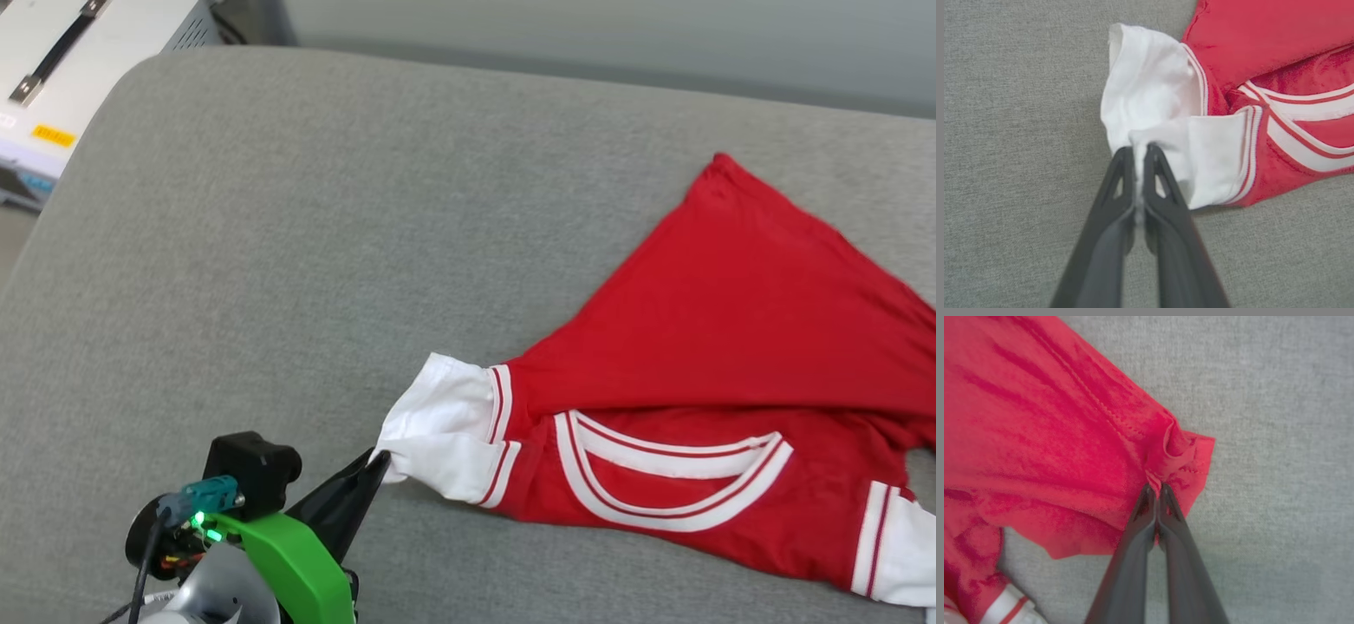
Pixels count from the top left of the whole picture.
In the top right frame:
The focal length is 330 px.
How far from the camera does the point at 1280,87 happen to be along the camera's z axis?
10.20 inches

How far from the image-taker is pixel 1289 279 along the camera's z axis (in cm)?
21.8

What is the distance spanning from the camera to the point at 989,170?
0.618ft

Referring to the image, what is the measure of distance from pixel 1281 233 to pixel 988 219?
0.18 m

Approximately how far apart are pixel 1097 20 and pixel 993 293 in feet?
0.65

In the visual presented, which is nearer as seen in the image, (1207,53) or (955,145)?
(955,145)

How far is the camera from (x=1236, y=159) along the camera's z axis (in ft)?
0.55

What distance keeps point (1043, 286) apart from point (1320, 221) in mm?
187

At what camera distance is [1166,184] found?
3.53 inches

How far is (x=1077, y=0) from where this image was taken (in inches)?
9.86

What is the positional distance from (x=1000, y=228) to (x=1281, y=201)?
0.599ft

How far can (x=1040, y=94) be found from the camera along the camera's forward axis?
21.2cm

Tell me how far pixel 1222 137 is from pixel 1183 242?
0.326 ft

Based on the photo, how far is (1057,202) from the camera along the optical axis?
19.3 centimetres

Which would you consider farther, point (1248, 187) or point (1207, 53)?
point (1207, 53)

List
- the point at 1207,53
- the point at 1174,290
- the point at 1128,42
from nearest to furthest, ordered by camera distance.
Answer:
the point at 1174,290 → the point at 1128,42 → the point at 1207,53

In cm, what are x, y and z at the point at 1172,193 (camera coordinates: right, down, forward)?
(0.6, 1.0, 8.7)

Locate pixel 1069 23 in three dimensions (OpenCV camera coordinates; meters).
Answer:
(-0.061, -0.100, 0.239)

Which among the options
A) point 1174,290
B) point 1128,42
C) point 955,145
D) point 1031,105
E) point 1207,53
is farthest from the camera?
point 1207,53

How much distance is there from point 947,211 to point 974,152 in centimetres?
3.7

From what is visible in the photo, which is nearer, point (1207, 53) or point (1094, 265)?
point (1094, 265)

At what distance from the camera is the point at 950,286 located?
0.17 metres

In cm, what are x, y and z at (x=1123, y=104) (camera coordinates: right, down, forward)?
(-1.1, -2.2, 13.9)
